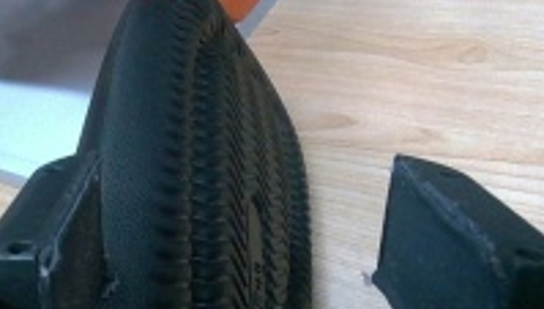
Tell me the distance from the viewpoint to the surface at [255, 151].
approximately 0.196 m
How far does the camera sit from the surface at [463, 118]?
approximately 0.271 m
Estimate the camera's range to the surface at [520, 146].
approximately 0.254 m
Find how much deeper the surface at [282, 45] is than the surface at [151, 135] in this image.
approximately 0.187 m
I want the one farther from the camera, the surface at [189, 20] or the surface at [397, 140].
the surface at [397, 140]
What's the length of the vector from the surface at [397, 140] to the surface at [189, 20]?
approximately 0.115 m
